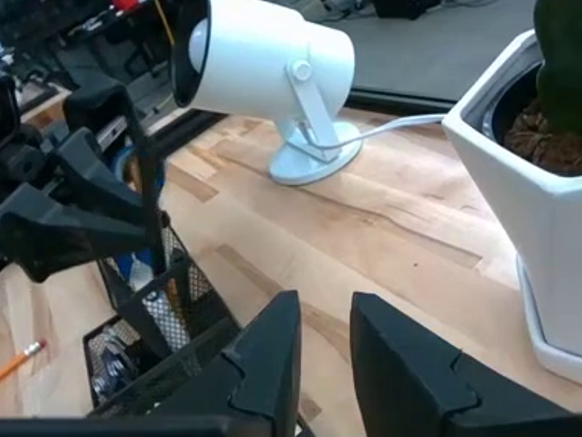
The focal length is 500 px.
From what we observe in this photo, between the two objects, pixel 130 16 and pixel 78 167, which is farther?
pixel 130 16

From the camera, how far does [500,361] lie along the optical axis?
0.27 metres

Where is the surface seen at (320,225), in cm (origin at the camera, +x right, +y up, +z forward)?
(2.5, -0.6, 43.6)

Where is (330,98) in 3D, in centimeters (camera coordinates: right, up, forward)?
(3.7, 11.2, 47.1)

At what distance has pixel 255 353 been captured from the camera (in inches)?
2.94

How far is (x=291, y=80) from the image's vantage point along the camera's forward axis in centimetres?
43.9

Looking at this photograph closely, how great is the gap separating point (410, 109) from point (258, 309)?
0.26 m

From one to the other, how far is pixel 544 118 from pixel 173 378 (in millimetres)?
232

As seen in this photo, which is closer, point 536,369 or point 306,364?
point 536,369

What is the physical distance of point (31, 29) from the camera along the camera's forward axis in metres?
3.82

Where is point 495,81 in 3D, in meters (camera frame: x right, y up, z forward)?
(0.092, 0.061, 0.226)

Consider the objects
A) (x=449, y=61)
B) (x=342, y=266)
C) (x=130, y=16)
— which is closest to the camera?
(x=342, y=266)

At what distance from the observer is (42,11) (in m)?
3.82

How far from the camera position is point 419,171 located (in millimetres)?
438

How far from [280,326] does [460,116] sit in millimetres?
156

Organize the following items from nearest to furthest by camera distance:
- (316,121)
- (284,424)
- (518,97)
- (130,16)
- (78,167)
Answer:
(284,424)
(518,97)
(78,167)
(316,121)
(130,16)

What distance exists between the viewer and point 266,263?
1.393ft

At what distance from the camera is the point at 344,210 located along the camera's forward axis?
441mm

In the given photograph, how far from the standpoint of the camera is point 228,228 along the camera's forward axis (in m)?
0.50

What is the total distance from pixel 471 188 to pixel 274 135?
0.30 metres

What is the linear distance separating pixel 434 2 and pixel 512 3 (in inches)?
24.05

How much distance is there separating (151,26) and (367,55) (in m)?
1.87
